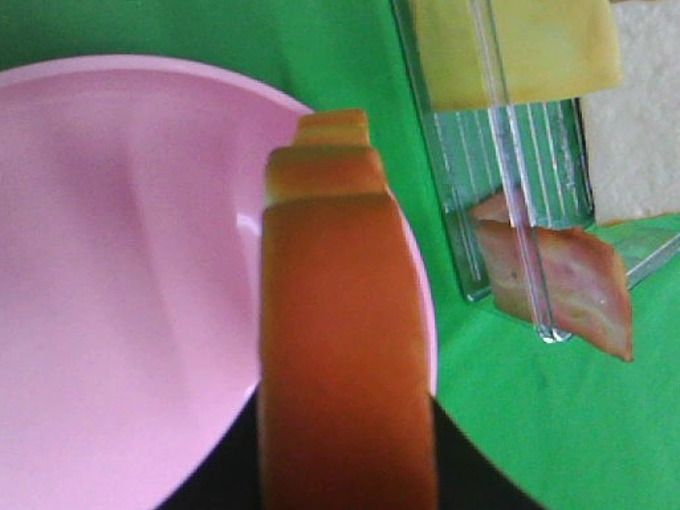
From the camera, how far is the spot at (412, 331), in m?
about 0.071 m
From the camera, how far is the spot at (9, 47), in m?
about 0.175 m
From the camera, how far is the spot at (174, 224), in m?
about 0.195 m
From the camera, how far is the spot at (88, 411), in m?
about 0.189 m
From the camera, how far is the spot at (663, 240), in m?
about 0.301 m
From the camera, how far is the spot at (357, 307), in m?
about 0.070 m
